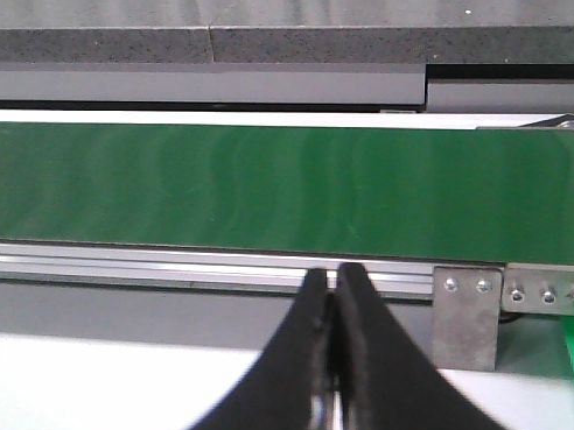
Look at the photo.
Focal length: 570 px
Question: Would the metal bracket seen at <467, 294> make it through a 0.08 m-wide passage? (yes/no)
Answer: yes

Question: Find the distance between the metal bracket seen at <467, 294> and the camera. No need to be exact. Tell me briefly.
Answer: Somewhere near 0.29 m.

